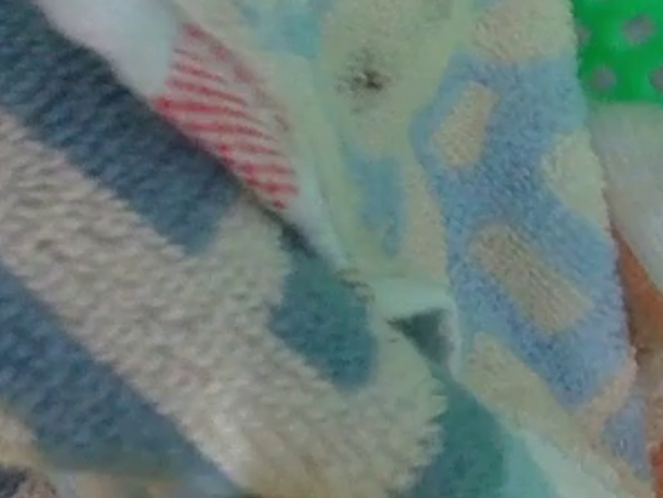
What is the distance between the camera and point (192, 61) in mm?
60

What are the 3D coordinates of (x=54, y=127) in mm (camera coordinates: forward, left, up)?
(55, 18, 8)

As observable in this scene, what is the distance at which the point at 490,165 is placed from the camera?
108 mm

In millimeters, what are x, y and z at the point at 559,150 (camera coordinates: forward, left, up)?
(112, -27, 12)

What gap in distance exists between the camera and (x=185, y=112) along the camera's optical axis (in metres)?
0.059

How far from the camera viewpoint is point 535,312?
0.367 feet

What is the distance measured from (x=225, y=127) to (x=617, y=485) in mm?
77

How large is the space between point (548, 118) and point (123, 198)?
0.068 meters

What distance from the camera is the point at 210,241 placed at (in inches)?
2.43

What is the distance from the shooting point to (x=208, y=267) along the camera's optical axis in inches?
2.42

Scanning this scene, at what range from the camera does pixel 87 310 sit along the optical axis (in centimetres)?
5.7

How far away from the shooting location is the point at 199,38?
0.061 meters

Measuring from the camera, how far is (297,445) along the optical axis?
6.5 cm

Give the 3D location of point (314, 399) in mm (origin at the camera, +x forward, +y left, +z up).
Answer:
(66, 1, -11)

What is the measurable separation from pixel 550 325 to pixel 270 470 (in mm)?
57

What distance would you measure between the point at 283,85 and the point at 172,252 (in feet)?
0.061

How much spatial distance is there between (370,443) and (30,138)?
1.36 inches
